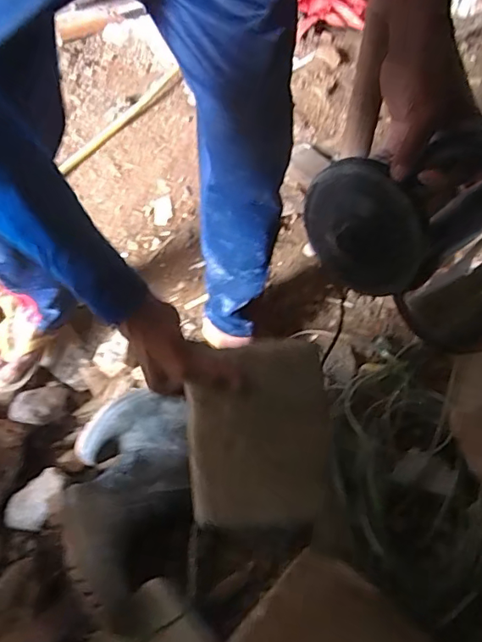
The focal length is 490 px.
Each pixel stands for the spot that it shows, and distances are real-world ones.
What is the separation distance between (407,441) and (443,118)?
0.614 metres

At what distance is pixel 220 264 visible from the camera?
0.796 m

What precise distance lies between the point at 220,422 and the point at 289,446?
0.078 metres

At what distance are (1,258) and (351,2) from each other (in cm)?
166.7

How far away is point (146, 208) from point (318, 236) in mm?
758

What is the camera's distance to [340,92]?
4.719 ft

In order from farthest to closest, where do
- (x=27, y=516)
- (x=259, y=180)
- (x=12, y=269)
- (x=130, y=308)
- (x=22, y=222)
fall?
1. (x=27, y=516)
2. (x=12, y=269)
3. (x=259, y=180)
4. (x=130, y=308)
5. (x=22, y=222)

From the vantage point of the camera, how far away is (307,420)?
518 mm

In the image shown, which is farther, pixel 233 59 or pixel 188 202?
pixel 188 202

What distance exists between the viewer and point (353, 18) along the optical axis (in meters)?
1.742

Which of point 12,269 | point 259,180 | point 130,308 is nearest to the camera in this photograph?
point 130,308

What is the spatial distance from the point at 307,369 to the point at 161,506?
0.397 metres

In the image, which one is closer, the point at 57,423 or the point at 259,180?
the point at 259,180

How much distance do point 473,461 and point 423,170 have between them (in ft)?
1.809

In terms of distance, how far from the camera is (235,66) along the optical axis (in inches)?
21.31

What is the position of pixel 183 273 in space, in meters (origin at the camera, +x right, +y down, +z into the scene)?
(-0.132, -0.109, 1.124)

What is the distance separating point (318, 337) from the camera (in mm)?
1019

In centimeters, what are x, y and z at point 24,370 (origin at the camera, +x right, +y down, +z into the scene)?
(-41.1, 9.5, 92.5)

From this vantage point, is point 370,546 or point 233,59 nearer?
point 233,59

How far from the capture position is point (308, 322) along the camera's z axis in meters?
1.032

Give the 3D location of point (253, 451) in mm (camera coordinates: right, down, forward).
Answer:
(14, 139, 513)

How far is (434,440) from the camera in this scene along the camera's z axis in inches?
33.77

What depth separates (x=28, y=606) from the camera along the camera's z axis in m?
0.722
